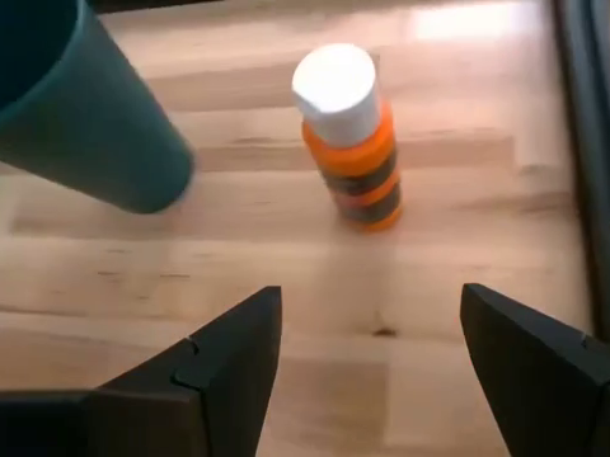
Sweeping across the image from its left edge, which of the dark round cup at (41, 102) or the white cap at (351, 132) would the gripper draw level with first? -> the dark round cup
Suppose the white cap at (351, 132) is pushed on its right side, camera view. Does it slide toward the dark round cup at (41, 102)? -> yes
